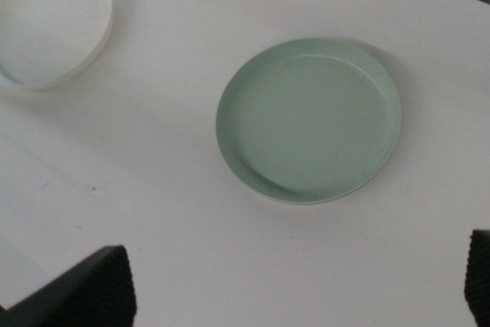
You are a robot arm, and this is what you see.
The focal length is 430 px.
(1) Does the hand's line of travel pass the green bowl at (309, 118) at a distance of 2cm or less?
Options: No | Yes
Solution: No
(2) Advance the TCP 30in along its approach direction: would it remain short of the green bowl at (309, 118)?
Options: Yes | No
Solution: No
